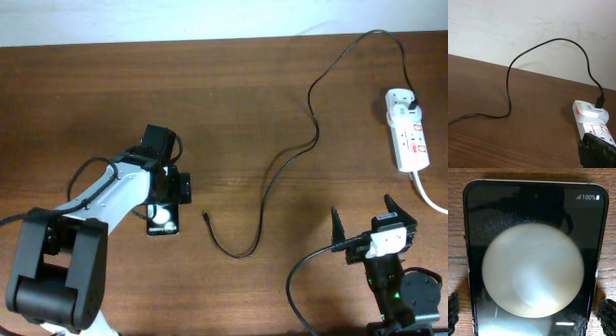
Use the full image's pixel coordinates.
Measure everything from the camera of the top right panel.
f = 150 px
For alignment with the looping charger near (508, 90), what lateral step should the arm take in centimeters?
0.9 centimeters to the left
What's the z-distance of the looping charger near (508, 90) from the camera?
a. 47.4 centimeters
b. 32.1 centimeters
c. 69.9 centimeters
a
